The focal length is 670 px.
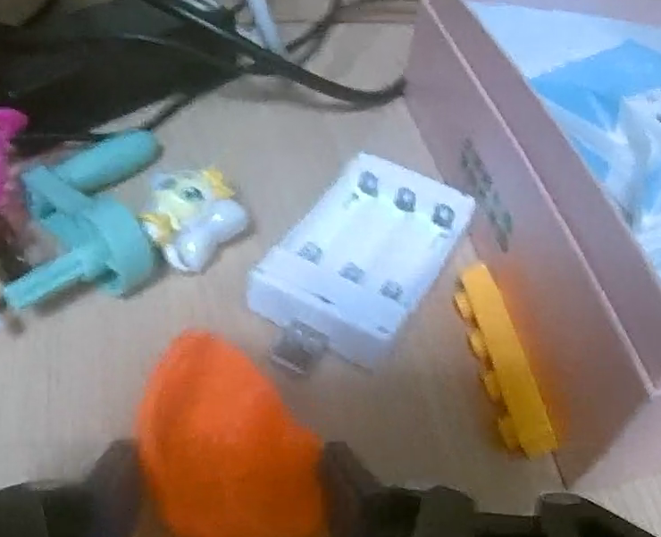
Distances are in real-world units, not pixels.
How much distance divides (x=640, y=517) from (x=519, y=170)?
0.11 meters

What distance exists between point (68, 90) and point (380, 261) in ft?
0.47

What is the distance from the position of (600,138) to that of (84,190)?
0.20 metres

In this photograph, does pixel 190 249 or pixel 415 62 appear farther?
pixel 415 62

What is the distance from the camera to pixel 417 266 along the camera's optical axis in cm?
20.8

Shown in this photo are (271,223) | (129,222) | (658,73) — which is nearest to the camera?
(129,222)

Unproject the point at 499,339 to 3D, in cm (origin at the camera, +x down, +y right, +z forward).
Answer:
(2.1, 5.1, 19.5)

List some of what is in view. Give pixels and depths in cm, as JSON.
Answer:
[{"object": "yellow brick", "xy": [506, 361], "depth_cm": 19.0}, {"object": "white battery charger", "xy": [358, 253], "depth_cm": 20.8}, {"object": "orange toy", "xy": [230, 441], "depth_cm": 13.7}, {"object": "teal toy", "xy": [79, 226], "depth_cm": 19.6}]

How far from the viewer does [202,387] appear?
142 millimetres

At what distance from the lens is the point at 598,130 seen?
24.6cm

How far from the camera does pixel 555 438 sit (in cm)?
17.6

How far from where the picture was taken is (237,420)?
13.9 cm

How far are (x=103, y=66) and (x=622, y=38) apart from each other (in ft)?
0.77

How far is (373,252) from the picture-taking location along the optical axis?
21.0cm

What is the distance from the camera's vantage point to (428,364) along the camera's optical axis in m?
0.20

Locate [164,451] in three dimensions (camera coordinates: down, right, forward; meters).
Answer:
(0.039, -0.035, 0.135)

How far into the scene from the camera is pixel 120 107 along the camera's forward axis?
0.26 meters

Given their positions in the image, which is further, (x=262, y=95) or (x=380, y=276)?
(x=262, y=95)
